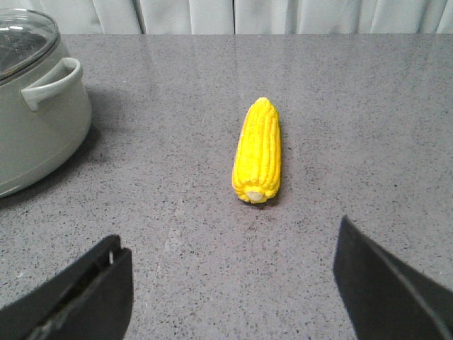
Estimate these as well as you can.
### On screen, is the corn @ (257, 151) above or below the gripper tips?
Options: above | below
above

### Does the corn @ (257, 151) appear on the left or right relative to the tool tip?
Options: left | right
right

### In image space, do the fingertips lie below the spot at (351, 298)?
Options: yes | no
no

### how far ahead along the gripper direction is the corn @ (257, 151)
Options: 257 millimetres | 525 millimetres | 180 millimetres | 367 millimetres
257 millimetres

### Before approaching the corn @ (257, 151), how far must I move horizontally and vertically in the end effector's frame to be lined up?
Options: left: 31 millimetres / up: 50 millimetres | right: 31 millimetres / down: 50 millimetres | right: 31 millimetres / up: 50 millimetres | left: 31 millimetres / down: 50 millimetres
right: 31 millimetres / down: 50 millimetres

